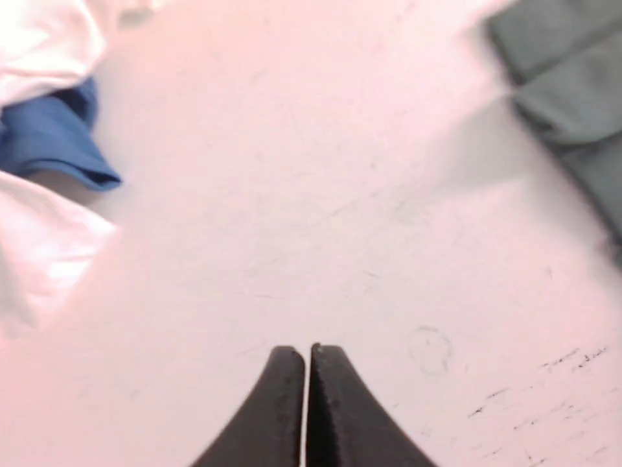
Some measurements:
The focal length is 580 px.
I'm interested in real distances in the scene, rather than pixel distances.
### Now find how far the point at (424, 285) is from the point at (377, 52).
Close to 118 millimeters.

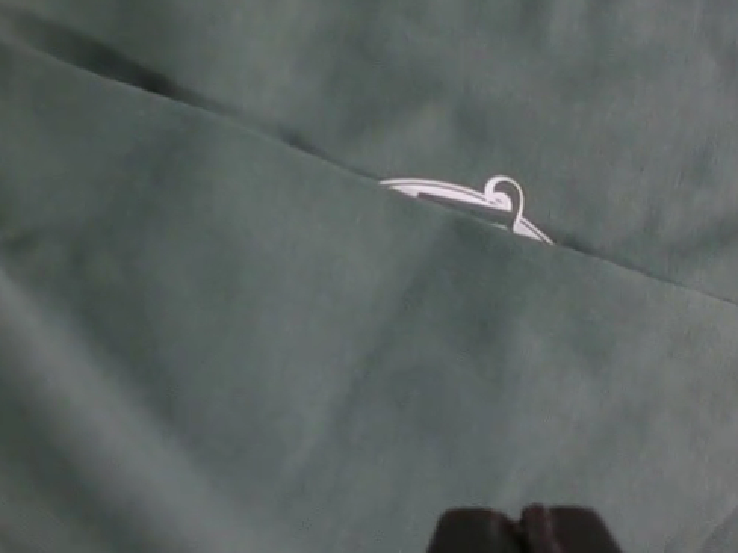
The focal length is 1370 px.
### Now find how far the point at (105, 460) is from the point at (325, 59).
Close to 94 millimeters.

